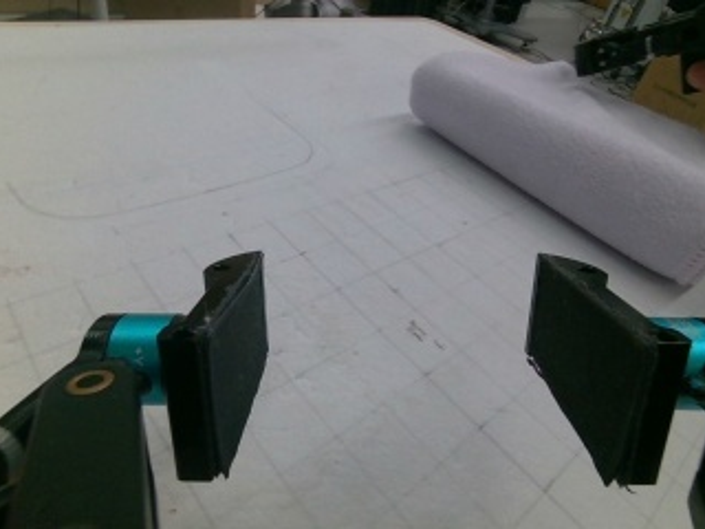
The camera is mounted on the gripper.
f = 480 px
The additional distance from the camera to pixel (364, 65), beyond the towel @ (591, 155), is 162 mm.
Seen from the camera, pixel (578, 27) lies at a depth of 3895 mm.
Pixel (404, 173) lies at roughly 267 mm from the camera.
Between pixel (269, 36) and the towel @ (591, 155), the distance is 292 mm.
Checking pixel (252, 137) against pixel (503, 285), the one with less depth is pixel (503, 285).
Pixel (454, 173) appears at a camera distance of 279 mm.
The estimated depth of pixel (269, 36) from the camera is 407 mm.
